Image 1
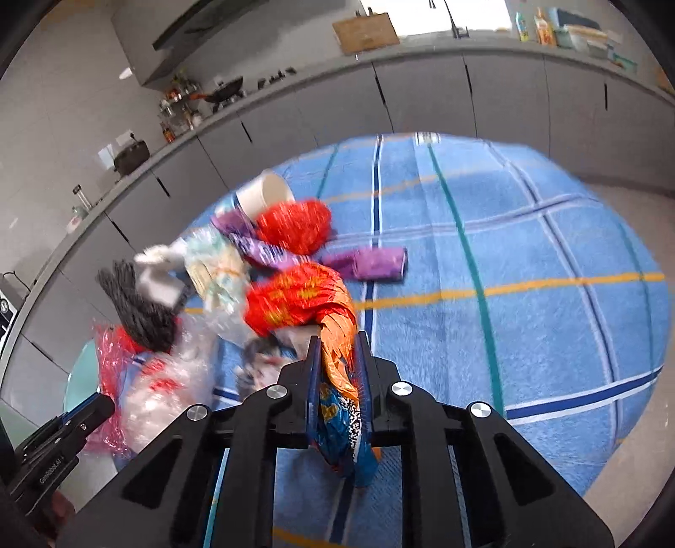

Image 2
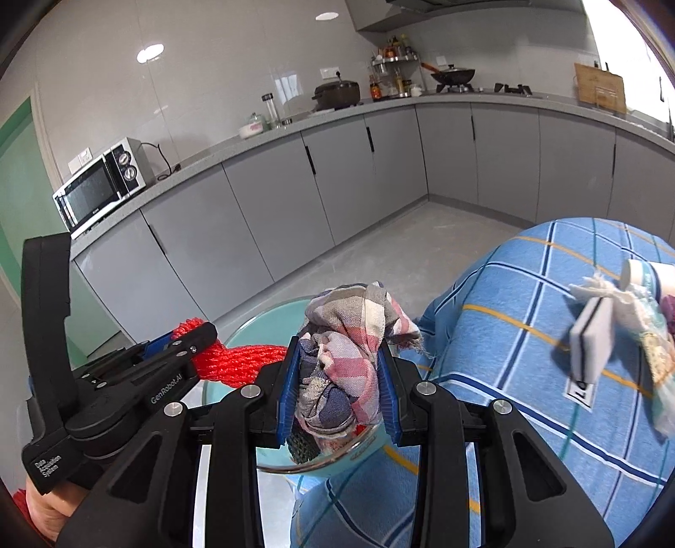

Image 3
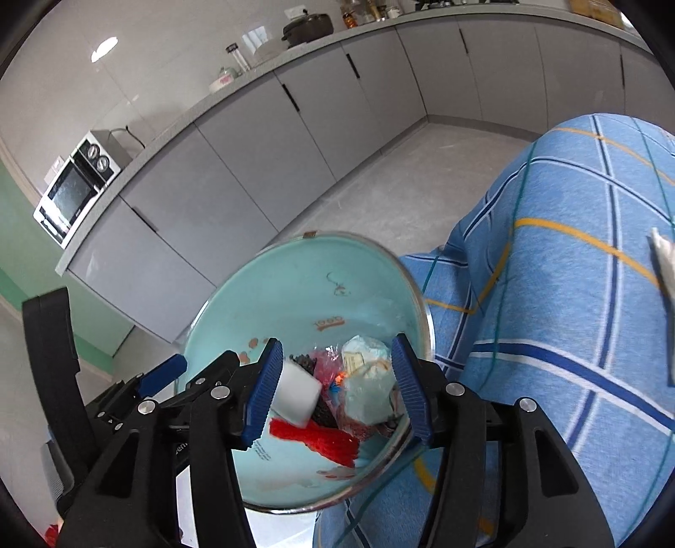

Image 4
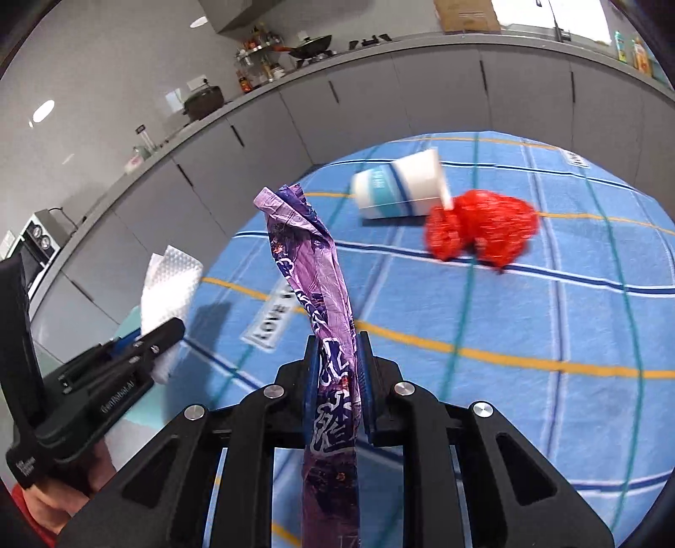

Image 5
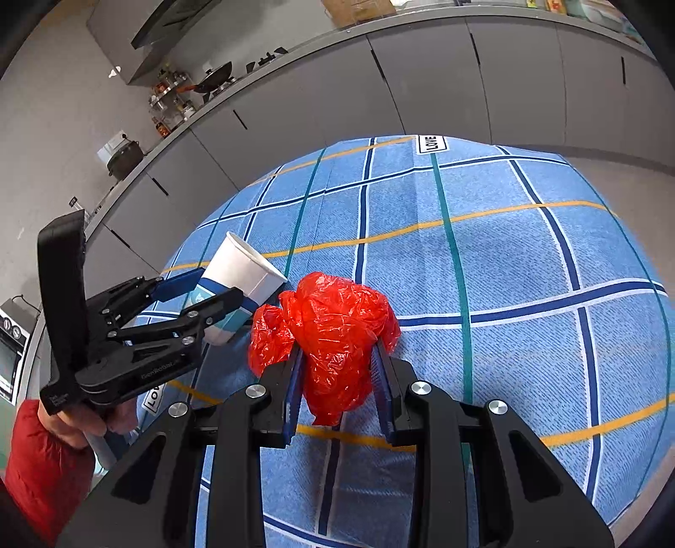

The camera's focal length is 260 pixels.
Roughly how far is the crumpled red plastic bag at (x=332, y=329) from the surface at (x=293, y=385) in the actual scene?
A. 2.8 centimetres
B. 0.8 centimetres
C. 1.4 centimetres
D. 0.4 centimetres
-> A.
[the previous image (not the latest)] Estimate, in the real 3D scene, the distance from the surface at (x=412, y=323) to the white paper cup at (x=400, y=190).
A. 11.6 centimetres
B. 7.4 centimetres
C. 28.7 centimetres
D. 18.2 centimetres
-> A.
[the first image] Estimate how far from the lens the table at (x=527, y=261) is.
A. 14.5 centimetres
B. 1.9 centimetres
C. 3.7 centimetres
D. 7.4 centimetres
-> A.
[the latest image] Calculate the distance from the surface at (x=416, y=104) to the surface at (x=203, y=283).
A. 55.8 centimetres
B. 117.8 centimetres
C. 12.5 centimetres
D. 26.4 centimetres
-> B.
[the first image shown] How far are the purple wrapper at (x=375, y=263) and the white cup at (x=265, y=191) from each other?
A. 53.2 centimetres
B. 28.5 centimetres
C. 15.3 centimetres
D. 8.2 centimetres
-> C.
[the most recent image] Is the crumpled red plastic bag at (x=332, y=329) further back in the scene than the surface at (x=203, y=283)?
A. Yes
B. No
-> B.
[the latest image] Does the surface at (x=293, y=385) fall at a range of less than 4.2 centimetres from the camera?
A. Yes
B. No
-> B.
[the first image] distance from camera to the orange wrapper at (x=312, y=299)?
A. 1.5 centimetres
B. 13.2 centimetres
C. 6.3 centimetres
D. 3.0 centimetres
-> B.
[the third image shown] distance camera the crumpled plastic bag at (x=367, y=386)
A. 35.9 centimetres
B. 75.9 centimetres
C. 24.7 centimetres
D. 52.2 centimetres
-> C.
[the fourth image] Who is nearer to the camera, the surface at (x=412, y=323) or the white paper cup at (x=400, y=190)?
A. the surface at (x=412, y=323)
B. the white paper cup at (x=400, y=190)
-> A.
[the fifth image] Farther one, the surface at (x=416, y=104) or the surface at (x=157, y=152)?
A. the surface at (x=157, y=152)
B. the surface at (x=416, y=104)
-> A.
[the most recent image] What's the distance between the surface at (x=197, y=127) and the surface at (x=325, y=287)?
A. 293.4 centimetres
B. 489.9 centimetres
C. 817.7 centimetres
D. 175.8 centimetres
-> D.
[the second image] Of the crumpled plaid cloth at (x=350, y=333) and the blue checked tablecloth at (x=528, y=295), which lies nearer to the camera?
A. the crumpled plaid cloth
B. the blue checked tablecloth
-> A.
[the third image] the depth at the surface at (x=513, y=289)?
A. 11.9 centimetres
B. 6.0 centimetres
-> A.
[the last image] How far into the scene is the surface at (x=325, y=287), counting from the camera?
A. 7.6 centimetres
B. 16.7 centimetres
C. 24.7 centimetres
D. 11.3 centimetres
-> D.
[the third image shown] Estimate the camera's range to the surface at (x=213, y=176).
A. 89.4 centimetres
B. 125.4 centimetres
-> A.
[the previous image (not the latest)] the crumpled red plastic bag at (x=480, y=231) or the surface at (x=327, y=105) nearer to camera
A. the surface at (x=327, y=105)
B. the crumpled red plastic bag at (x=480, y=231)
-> B.
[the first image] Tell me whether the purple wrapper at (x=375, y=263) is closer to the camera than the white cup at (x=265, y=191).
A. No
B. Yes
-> B.
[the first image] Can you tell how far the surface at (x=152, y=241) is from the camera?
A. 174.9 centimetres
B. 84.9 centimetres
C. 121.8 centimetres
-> C.
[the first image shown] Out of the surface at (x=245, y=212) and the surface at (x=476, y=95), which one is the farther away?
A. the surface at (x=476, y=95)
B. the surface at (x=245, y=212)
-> A.
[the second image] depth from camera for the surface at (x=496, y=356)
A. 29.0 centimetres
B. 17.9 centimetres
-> B.
